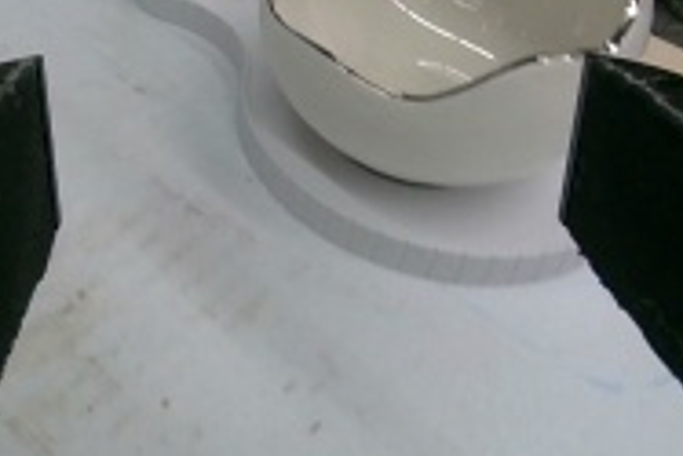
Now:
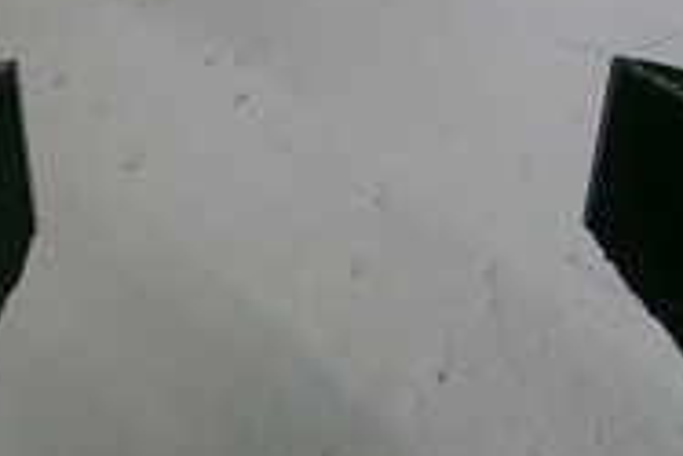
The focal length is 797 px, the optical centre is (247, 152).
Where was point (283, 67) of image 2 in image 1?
[349, 396]
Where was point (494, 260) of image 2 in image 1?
out of view
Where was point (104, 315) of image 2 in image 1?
out of view
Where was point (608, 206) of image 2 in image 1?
on the gripper
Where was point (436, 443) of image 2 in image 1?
out of view
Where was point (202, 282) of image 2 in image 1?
out of view
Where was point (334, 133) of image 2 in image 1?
out of view
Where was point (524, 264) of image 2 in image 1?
out of view
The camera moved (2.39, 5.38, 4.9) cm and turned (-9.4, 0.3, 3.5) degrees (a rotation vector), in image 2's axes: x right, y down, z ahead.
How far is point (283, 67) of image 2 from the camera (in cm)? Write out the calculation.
In image 1: (349, 396)
Lens distortion: small
With the camera's turn undone = (349, 396) rotated by (9.4, -0.3, -3.5) degrees = (352, 252)
Shift in y = 252 - 67 = 185 px
Pixels from centre = 252 - 152 = 100 px
Depth = (focal length * move down - pixels from centre * move ahead) / shift = (797 * 5.38 - 100 * 4.9) / 185 = (4287.86 - 490) / 185 = 3797.86 / 185 = 20.5 cm
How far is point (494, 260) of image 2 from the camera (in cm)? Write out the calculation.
In image 1: out of view, so can't triangulate
Depth by eye ≈ 17.0 cm
